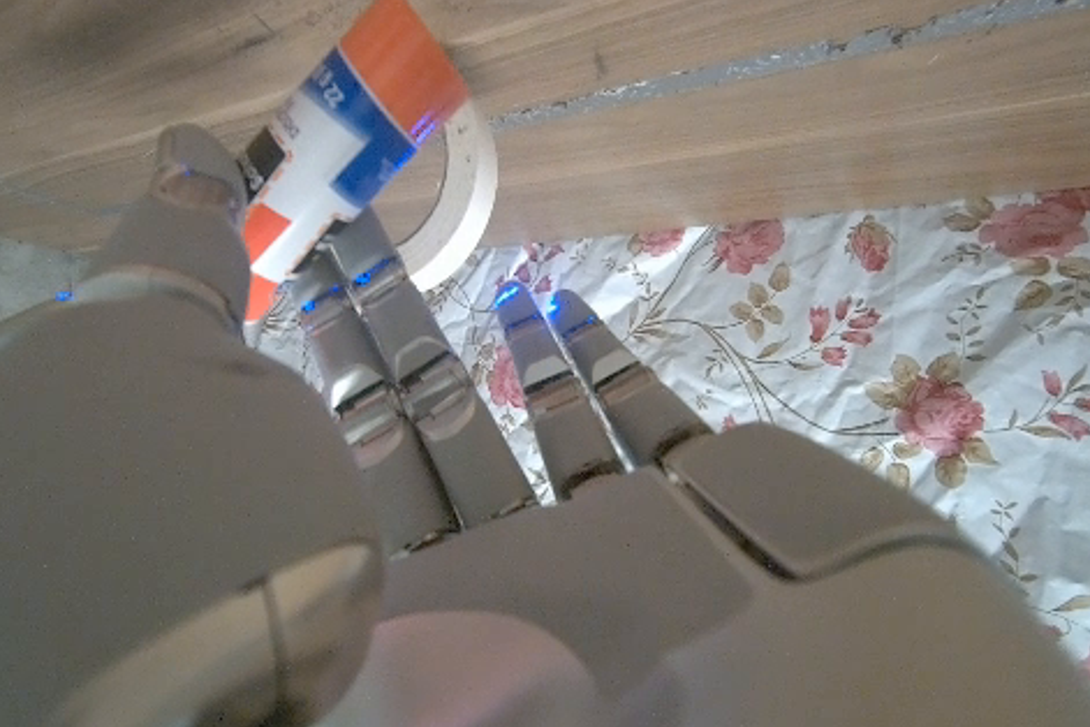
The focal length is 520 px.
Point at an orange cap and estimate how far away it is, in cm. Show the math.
Pixel: (394, 52)
Opposite edges: (371, 88), (436, 40)
Size in pixels = sqrt((436 - 371)^2 + (88 - 40)^2) = 81 px
Real size: about 1.7 cm
Depth = focal length * real size / size in pixels = 520 * 1.7 / 81 = 10.9 cm
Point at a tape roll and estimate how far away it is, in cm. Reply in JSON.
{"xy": [433, 251], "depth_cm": 25.4}
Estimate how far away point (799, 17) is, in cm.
23.3
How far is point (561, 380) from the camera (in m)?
0.124
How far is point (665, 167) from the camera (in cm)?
38.8
